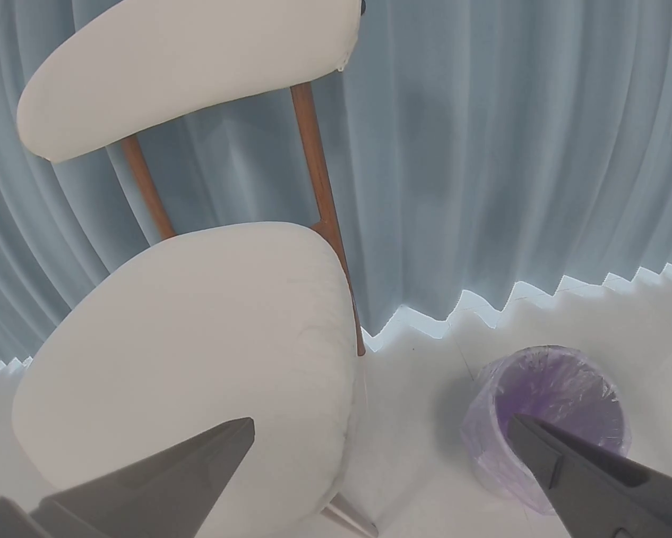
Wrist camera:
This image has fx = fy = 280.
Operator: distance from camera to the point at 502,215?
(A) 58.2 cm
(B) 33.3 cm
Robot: (A) 58.2 cm
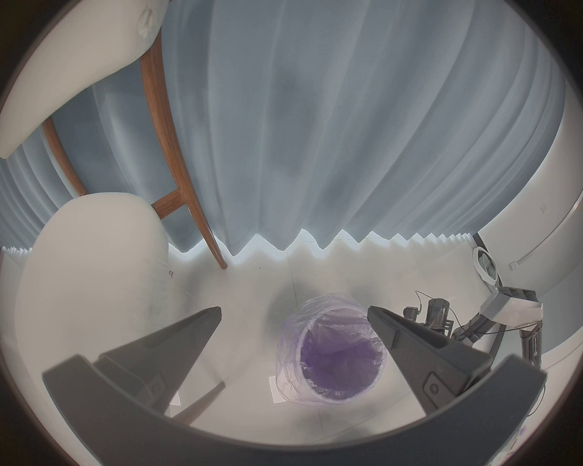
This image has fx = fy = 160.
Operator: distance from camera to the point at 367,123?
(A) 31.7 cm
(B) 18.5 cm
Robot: (A) 31.7 cm
